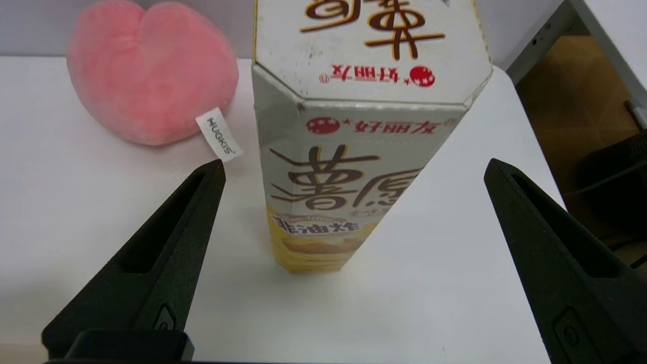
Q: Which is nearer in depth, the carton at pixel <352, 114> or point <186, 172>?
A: the carton at pixel <352, 114>
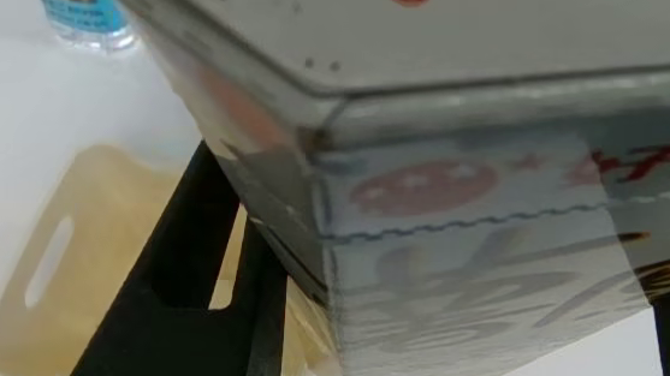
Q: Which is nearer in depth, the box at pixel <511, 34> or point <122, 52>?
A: the box at pixel <511, 34>
